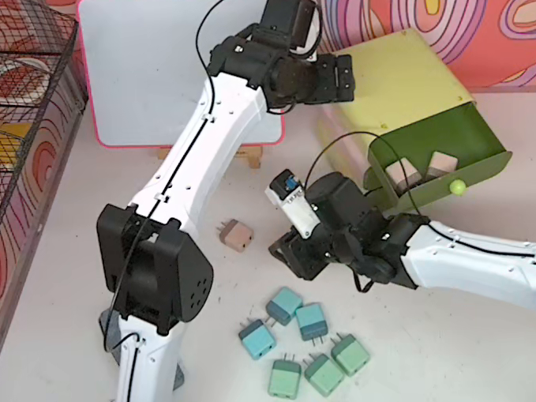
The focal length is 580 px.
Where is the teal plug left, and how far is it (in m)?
(255, 335), 0.874 m
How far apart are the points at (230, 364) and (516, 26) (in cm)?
81.8
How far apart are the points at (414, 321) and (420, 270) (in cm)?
30.9
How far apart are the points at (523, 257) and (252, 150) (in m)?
0.616
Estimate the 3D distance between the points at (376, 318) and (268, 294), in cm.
17.7
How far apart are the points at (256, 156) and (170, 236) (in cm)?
56.6
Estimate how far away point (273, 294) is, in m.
0.928
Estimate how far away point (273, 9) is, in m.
0.688
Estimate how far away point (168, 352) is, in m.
0.592
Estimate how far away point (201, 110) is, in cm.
60.3
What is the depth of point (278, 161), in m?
1.095
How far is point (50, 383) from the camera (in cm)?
85.4
